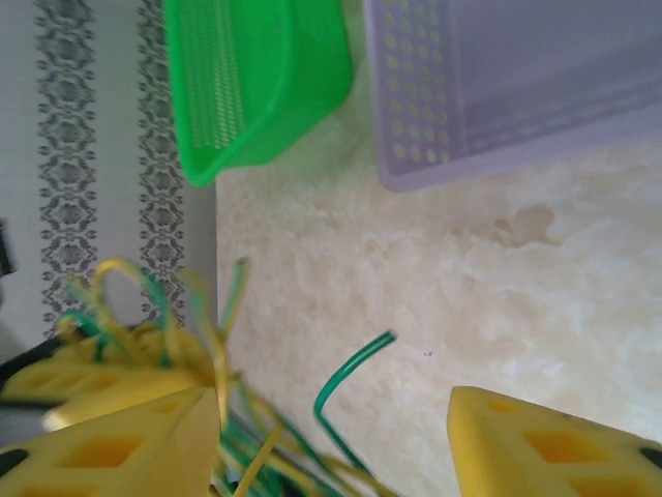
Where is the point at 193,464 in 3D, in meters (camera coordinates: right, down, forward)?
(-0.027, 0.042, 0.080)

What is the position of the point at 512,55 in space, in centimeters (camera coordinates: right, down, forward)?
(12.0, -13.1, 26.7)

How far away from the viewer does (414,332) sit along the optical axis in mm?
344

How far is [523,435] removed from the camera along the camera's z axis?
0.225ft

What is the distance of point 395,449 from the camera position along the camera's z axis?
0.363 m

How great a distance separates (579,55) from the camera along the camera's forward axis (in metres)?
0.236

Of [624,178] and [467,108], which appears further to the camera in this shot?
[467,108]

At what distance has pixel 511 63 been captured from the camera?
0.880 feet

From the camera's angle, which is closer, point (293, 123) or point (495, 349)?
point (495, 349)

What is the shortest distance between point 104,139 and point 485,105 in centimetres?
57.5

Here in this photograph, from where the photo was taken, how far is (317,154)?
445mm

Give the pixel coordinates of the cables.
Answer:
(259, 462)

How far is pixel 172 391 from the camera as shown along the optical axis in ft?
0.385

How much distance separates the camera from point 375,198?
376mm

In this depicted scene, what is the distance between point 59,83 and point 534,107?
63.8 cm

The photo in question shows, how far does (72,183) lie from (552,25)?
2.067 feet

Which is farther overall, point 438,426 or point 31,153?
point 31,153

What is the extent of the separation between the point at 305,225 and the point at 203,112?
214 millimetres
